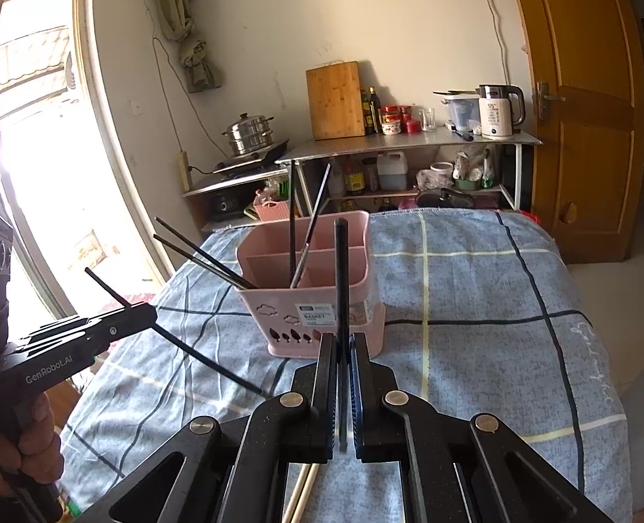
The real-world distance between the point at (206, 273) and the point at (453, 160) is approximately 146.2 centimeters.
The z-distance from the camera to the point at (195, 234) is 166.3 centimeters.
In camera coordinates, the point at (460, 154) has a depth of 123.8 centimeters.
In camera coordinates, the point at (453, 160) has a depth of 146.9 centimeters.
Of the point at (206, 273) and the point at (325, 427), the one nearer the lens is the point at (325, 427).
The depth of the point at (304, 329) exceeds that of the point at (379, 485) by 12.9 centimeters.
